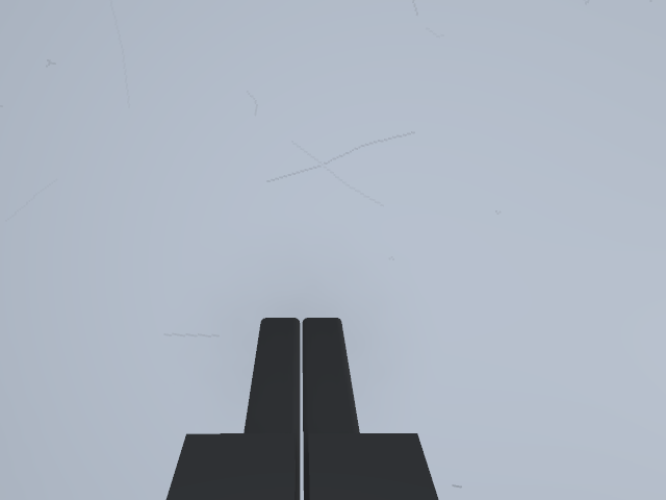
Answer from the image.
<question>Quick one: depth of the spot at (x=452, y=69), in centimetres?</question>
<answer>Roughly 18.0 cm.</answer>
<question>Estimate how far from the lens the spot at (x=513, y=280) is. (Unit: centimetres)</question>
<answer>Close to 18.2 cm.</answer>
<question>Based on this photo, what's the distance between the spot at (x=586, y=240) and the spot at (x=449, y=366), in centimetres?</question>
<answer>About 6.8 cm, straight-line.</answer>
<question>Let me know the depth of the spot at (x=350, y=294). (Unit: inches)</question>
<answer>7.0 in, roughly.</answer>
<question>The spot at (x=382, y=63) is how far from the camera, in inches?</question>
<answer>The depth is 7.0 in.</answer>
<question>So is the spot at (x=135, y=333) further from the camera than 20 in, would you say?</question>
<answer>nope</answer>
